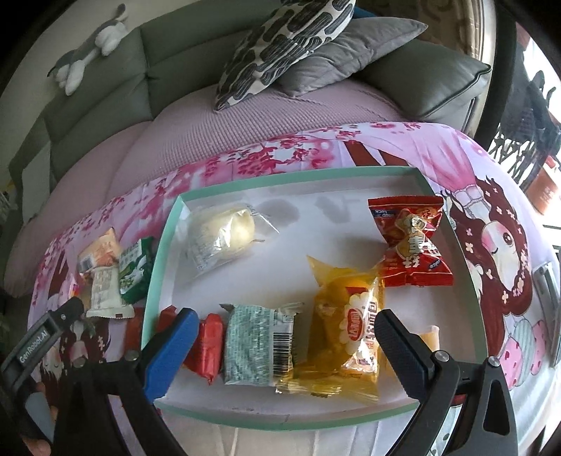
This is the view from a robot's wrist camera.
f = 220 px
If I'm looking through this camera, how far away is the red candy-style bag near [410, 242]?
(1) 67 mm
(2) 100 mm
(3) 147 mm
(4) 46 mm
3
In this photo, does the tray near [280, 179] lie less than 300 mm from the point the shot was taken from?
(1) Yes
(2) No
1
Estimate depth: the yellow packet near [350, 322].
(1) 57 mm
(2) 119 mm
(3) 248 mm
2
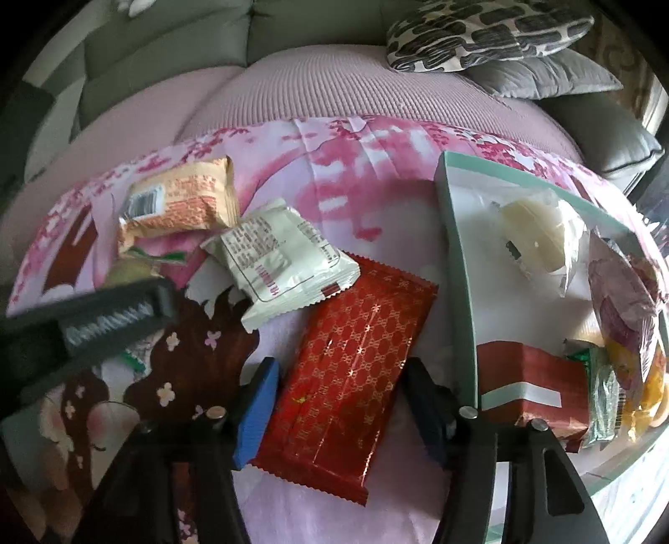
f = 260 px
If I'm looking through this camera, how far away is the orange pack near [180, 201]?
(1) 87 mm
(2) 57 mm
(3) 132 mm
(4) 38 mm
3
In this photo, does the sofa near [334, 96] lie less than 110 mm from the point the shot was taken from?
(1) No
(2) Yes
1
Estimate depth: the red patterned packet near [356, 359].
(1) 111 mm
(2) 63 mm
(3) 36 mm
1
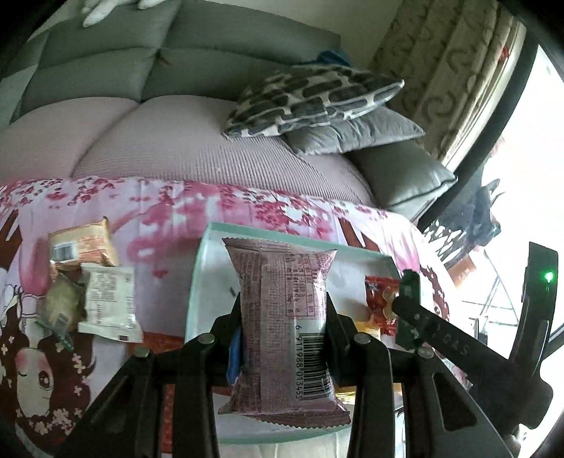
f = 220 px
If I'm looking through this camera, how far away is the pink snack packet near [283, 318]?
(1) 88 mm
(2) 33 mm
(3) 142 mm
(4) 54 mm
1
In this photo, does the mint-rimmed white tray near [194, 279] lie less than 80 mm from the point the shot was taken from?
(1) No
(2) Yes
1
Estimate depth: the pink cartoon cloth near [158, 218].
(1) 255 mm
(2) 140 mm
1
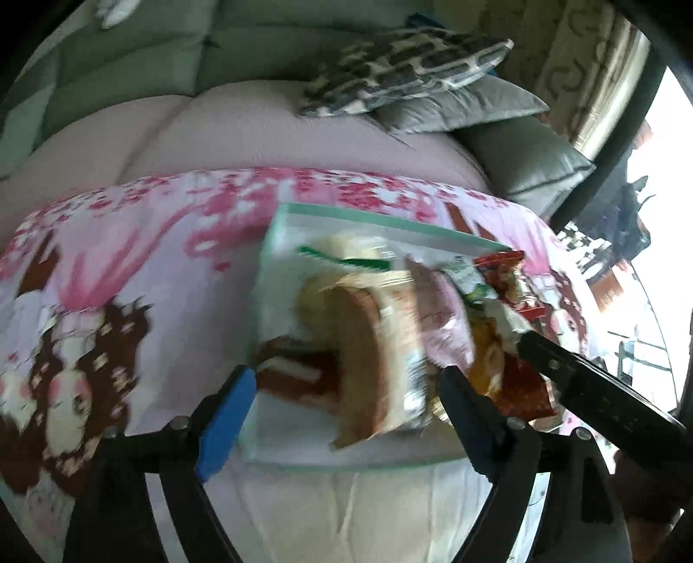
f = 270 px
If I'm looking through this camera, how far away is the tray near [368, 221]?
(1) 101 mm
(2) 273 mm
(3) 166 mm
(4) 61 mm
2
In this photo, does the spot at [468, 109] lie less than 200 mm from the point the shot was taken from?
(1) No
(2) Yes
1
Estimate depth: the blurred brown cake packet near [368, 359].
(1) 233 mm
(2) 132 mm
2
